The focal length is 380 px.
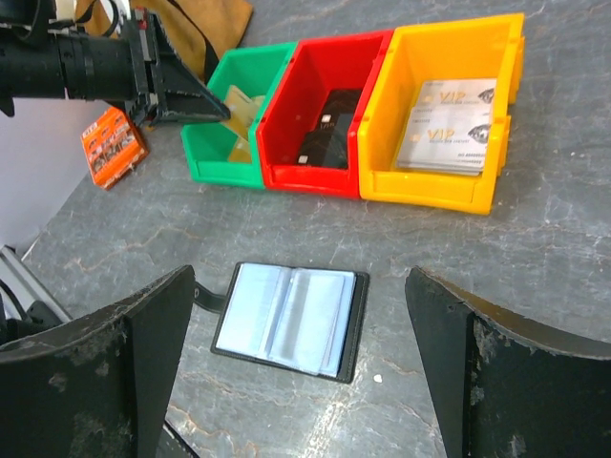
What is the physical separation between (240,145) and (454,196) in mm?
310

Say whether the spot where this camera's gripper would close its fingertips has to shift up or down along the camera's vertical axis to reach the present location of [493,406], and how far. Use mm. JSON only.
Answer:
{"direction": "down", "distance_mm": 22}

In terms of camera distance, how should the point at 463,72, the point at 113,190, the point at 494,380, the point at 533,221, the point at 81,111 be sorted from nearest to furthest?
the point at 494,380
the point at 533,221
the point at 463,72
the point at 113,190
the point at 81,111

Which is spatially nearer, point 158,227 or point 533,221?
point 533,221

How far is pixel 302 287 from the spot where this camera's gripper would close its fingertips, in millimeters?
233

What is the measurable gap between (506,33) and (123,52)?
353mm

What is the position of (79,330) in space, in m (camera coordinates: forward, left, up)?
(0.085, 0.051, -0.023)

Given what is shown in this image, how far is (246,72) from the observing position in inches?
20.39

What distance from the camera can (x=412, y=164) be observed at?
0.385 m

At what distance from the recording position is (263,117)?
0.413m

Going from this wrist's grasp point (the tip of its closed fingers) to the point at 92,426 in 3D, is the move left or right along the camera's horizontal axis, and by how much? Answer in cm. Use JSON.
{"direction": "left", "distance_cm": 4.2}

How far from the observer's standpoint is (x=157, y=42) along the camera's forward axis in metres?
0.364

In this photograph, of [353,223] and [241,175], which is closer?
[353,223]

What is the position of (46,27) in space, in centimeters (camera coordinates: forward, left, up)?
(30.1, 21.0, 16.5)

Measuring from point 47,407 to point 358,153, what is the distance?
0.323m

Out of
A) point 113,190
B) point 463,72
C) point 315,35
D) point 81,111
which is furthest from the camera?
point 81,111

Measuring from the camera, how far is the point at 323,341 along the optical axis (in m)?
0.345

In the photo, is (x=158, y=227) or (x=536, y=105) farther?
(x=158, y=227)

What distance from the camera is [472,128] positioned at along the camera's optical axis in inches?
14.71

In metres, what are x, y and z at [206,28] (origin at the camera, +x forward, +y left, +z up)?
(0.590, 0.154, 0.322)

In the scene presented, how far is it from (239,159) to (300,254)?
18.0cm

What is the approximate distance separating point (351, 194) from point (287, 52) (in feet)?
0.692

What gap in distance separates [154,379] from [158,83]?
0.325 m

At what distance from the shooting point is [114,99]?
14.17 inches

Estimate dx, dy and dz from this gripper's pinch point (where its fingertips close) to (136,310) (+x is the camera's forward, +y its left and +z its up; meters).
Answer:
(-0.050, 0.042, -0.004)

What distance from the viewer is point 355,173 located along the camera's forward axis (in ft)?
1.202

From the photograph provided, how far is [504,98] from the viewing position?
0.303m
